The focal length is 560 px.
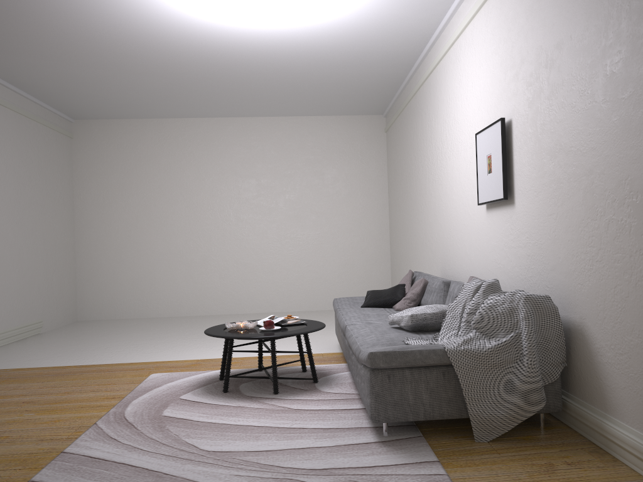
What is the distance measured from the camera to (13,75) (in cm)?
659

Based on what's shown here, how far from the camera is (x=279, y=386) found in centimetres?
420

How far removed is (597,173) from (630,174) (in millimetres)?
276

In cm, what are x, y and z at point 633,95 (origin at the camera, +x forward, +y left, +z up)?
(247, -129, 65)

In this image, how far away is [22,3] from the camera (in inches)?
185

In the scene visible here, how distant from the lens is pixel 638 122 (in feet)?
8.01

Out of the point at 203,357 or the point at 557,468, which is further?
the point at 203,357

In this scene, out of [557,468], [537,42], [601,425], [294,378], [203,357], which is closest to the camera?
[557,468]

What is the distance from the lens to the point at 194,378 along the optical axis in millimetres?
4555

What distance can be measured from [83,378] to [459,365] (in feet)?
11.1

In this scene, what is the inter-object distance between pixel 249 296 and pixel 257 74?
3736mm

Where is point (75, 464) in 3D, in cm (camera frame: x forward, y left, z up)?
(279, 135, -112)

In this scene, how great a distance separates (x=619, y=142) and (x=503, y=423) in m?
1.52

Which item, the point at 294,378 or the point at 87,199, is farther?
the point at 87,199

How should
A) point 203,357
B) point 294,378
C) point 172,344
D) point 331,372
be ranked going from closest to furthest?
1. point 294,378
2. point 331,372
3. point 203,357
4. point 172,344

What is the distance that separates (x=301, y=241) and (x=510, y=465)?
6787mm

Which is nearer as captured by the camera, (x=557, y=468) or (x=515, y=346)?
(x=557, y=468)

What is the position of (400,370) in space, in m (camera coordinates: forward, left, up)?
(3.00, -0.31, -0.70)

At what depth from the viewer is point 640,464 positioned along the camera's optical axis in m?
2.47

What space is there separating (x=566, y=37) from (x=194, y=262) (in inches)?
281

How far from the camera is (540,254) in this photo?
3481 millimetres

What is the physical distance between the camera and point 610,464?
8.55ft

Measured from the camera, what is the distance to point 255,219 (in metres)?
9.11
